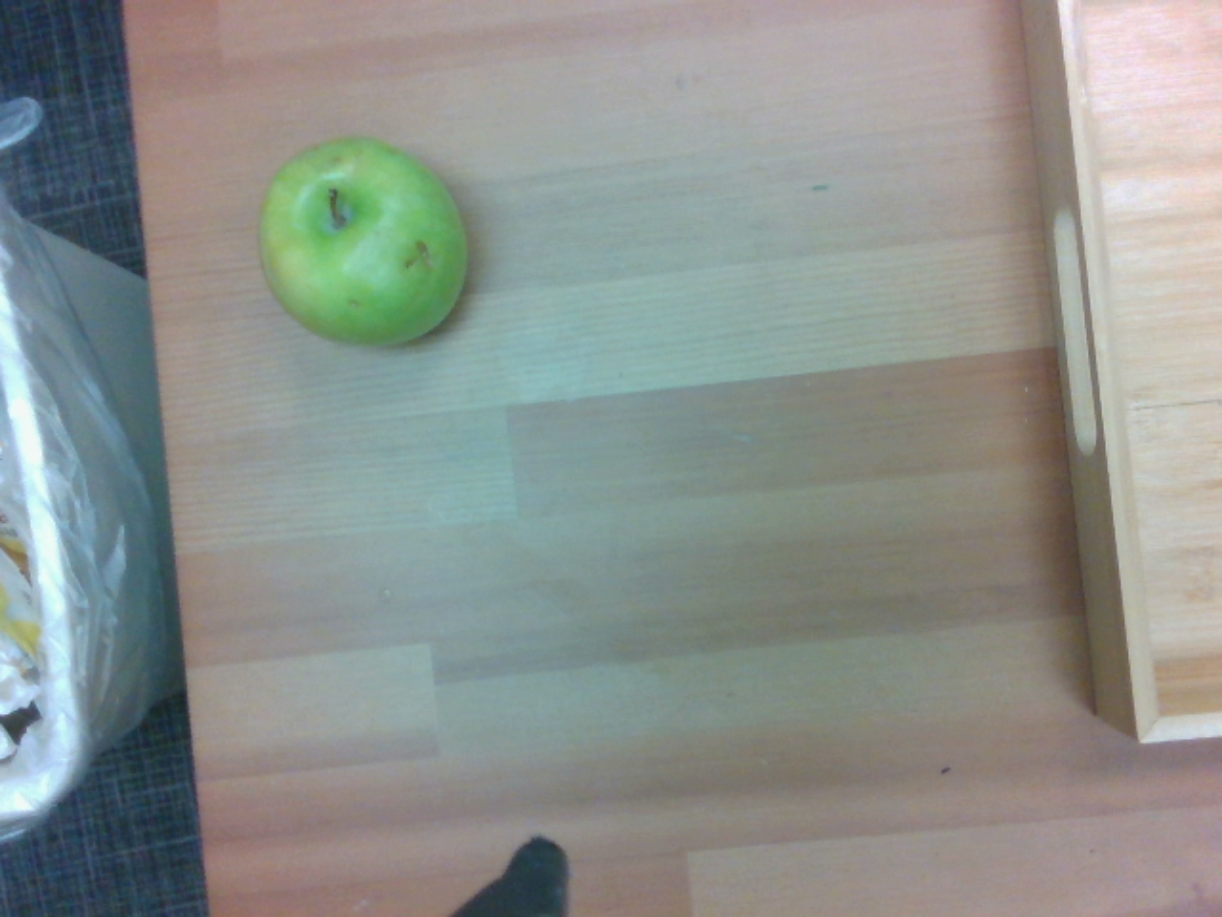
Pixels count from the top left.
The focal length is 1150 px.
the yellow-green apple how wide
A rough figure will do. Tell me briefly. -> About 7 centimetres, judging by the image.
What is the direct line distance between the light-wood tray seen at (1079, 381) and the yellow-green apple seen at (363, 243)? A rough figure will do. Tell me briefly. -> Best guess: 26 centimetres.
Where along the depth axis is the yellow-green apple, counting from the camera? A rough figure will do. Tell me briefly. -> It's roughly 39 centimetres from the lens.
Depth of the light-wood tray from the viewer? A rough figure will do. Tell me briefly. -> The light-wood tray sits about 42 centimetres away.
